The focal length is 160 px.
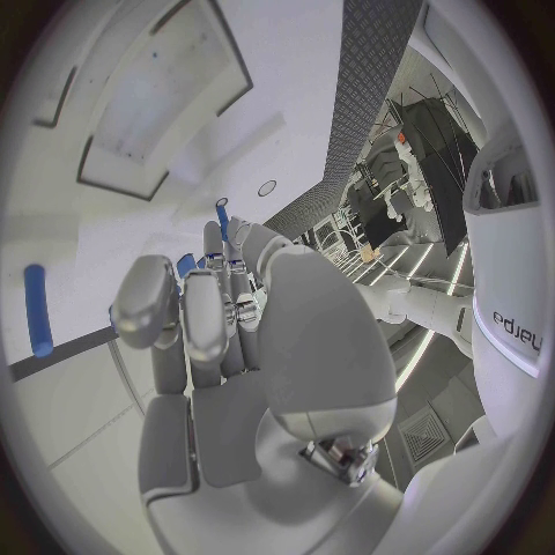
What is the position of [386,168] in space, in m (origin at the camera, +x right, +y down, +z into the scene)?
(1.171, -0.896, 1.174)

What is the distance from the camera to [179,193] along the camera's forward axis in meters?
0.091

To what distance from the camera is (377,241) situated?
7.987 feet

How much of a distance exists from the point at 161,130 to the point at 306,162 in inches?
6.23

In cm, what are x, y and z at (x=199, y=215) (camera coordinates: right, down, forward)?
(-6.8, -4.6, 12.9)

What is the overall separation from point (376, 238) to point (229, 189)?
119.55 inches

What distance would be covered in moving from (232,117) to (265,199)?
0.118 metres

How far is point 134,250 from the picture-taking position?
101mm

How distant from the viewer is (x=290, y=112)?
0.087 metres

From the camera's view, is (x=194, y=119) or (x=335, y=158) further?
(x=335, y=158)

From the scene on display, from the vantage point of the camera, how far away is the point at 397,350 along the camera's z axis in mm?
2450

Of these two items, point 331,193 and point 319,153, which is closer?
point 319,153

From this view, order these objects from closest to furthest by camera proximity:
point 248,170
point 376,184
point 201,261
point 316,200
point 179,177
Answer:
point 179,177 < point 248,170 < point 201,261 < point 316,200 < point 376,184

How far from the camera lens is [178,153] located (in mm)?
60

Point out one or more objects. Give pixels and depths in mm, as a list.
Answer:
- small blue peg (222,216): 131 mm

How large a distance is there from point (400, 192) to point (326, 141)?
270.0 cm

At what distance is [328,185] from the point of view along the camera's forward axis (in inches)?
11.17

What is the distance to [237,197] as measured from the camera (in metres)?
0.143
